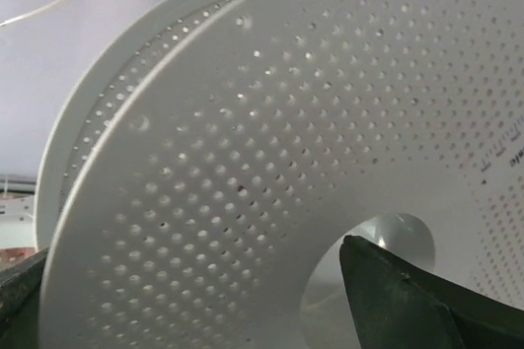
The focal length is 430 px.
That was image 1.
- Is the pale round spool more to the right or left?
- Right
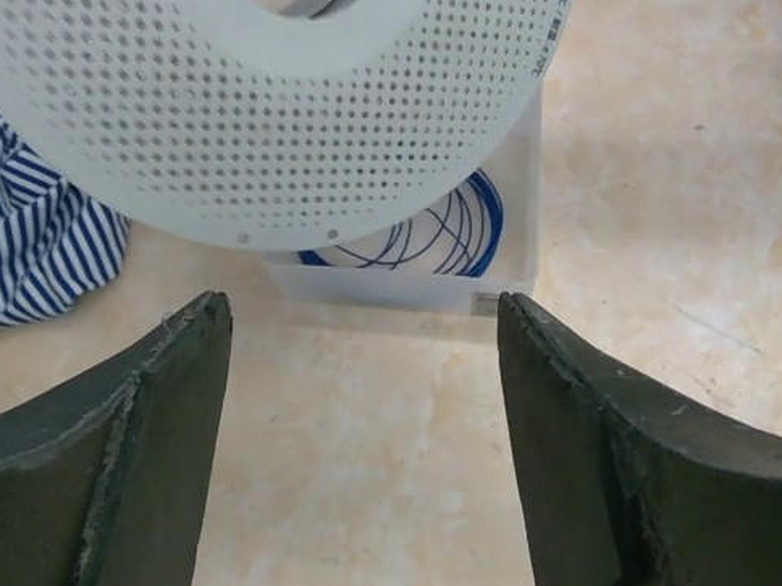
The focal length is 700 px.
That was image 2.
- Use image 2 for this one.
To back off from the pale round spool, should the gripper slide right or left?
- Right
